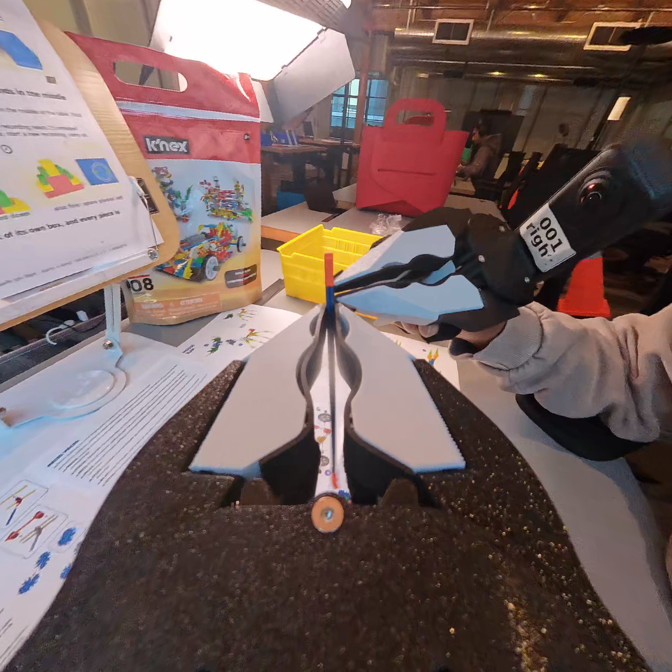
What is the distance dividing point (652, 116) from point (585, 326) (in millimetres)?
7200

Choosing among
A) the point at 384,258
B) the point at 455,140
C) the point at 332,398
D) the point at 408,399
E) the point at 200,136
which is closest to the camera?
the point at 408,399

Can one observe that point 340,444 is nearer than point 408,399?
No

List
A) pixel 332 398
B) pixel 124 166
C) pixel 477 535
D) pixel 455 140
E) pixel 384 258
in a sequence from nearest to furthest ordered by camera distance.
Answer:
pixel 477 535 < pixel 384 258 < pixel 332 398 < pixel 124 166 < pixel 455 140

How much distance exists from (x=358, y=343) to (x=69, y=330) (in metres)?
1.908

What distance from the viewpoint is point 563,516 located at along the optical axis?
28.8 centimetres

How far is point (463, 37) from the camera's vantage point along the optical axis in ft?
15.801

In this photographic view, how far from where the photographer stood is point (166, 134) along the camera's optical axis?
365 millimetres

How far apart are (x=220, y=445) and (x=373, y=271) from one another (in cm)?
12.3

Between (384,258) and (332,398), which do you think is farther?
(332,398)

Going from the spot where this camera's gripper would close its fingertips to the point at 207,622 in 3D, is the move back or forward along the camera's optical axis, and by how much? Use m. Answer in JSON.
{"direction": "back", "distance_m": 0.113}

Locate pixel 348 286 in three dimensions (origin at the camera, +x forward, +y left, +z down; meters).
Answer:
(0.162, -0.007, -0.028)

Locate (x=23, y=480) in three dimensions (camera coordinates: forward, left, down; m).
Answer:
(0.266, 0.295, 0.136)

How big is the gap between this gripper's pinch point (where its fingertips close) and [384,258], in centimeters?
4.5

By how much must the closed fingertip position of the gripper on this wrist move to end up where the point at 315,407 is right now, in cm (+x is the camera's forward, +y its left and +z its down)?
(21.8, 2.7, 10.9)

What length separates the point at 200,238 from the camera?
45.2cm

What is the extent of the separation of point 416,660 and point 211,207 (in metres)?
0.517

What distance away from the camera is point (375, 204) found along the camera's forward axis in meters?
1.011

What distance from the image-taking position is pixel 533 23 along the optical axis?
4.585 metres

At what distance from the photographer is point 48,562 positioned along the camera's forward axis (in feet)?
0.726

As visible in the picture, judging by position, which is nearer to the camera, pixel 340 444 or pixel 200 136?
pixel 340 444

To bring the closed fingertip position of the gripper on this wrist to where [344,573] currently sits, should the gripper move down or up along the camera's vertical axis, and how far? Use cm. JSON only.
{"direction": "down", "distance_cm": 5.2}

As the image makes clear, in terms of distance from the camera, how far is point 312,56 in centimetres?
47.7

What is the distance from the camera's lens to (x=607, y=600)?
9.28 inches

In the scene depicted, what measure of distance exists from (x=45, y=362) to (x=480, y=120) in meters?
6.327

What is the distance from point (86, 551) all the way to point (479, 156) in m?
4.296

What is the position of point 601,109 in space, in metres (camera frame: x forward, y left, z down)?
(4.651, -4.373, -3.738)
